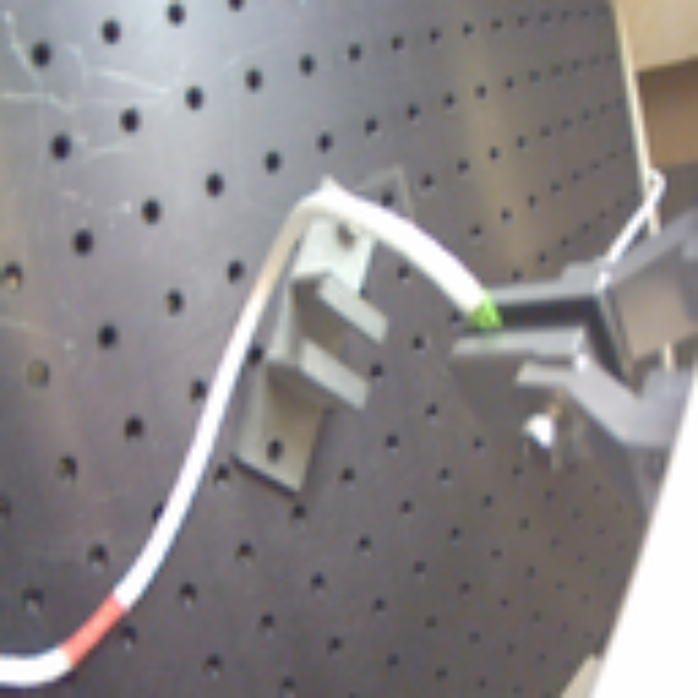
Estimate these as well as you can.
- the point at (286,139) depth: 21 centimeters
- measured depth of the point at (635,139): 39 centimeters
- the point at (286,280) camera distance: 21 centimeters
